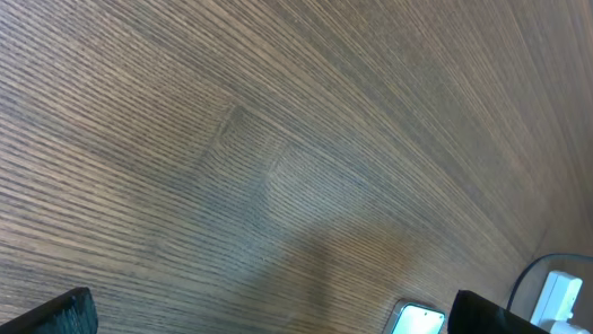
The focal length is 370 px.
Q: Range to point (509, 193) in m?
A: Around 0.369 metres.
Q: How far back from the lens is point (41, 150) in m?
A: Around 0.134 metres.
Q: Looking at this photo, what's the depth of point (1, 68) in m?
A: Around 0.123 metres.
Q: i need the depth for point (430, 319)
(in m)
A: Around 0.310 metres.
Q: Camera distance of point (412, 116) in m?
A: Around 0.257 metres.
